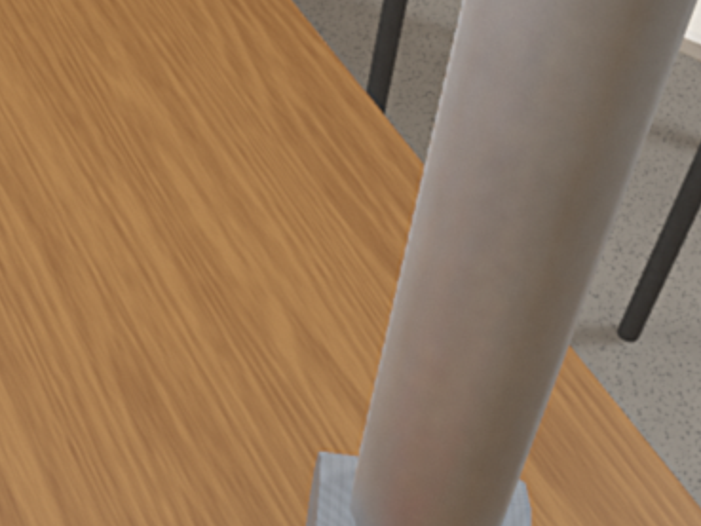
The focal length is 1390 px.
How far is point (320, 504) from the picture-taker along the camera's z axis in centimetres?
57.4

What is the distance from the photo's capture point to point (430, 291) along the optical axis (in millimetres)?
458

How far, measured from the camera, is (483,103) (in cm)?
40.0

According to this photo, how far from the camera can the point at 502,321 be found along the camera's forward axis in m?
0.451

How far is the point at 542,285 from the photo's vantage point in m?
0.440

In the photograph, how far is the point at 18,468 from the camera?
28.19 inches

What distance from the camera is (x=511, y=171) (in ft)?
1.338

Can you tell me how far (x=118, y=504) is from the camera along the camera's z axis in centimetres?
71.1
